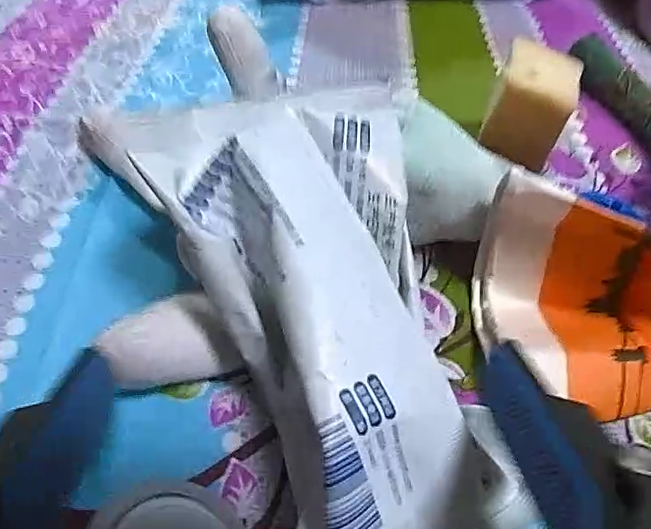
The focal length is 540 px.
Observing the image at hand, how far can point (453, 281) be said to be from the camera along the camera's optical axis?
0.564ft

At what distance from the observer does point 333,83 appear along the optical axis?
0.761 feet

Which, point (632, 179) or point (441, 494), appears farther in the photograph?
point (632, 179)

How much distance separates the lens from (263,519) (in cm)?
12.6

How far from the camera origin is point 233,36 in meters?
0.170

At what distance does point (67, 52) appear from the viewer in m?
0.245

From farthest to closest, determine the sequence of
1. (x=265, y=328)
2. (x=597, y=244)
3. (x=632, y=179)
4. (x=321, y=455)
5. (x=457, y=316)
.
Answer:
(x=632, y=179)
(x=457, y=316)
(x=597, y=244)
(x=265, y=328)
(x=321, y=455)

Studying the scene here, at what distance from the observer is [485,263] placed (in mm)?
159

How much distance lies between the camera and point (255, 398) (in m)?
0.146

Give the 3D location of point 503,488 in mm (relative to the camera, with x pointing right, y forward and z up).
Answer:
(42, 112, -53)

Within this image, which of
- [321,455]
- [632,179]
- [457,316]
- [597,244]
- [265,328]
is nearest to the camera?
[321,455]

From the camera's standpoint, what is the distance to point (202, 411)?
0.470 ft

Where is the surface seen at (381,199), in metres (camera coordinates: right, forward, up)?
(0.014, 0.134, 0.016)

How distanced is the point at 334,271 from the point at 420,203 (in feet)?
0.182

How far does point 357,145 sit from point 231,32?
72 mm

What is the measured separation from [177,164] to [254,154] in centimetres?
1.9

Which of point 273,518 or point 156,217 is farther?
point 156,217

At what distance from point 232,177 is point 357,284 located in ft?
0.125

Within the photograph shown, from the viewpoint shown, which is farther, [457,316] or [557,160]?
[557,160]

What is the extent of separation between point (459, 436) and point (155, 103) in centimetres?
18.6

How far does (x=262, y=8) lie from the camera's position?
27.3 cm

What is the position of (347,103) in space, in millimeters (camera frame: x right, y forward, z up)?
(6, 144, 45)

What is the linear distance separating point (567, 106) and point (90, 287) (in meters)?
0.169
